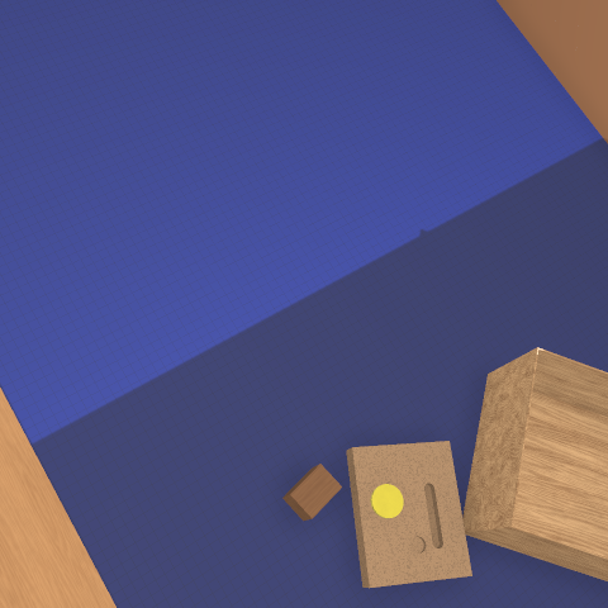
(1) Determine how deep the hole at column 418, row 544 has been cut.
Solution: 0.7 cm
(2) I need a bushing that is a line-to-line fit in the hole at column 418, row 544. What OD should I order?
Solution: 2.2 cm
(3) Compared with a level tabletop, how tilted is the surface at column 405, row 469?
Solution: 0°
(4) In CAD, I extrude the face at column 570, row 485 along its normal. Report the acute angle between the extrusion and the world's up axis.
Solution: 0°
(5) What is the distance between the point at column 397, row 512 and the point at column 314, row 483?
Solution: 13.0 cm
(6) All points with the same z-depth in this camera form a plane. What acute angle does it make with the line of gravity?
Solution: 65°
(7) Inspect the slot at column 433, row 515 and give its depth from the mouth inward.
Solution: 1.4 cm
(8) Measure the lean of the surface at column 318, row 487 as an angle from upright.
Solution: 90°
